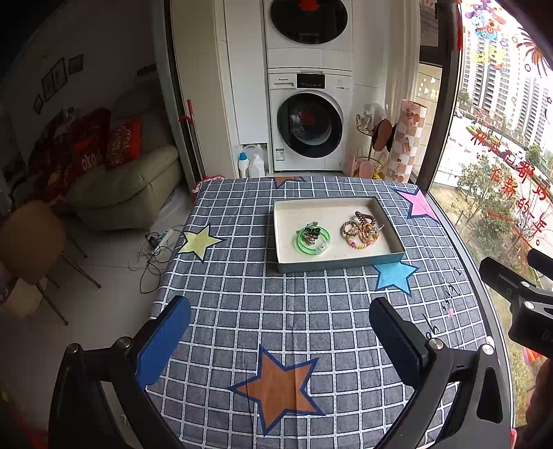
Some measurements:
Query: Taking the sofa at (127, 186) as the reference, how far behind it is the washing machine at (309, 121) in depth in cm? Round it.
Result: About 34 cm.
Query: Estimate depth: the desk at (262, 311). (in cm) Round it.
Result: About 39 cm.
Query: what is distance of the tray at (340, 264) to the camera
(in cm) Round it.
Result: About 43 cm.
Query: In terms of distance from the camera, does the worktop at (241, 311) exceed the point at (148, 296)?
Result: No.
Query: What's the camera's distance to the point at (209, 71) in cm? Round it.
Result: About 90 cm.
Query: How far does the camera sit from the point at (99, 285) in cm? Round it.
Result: About 101 cm.
